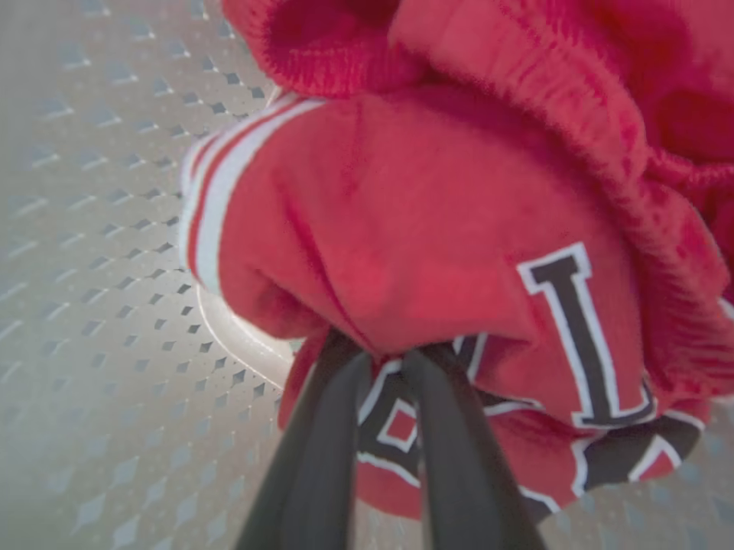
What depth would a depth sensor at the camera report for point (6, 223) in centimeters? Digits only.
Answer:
11.3
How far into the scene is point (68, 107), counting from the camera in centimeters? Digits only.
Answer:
11.1
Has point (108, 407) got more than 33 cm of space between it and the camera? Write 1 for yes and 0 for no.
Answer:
0
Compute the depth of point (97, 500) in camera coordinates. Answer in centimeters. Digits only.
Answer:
12.2
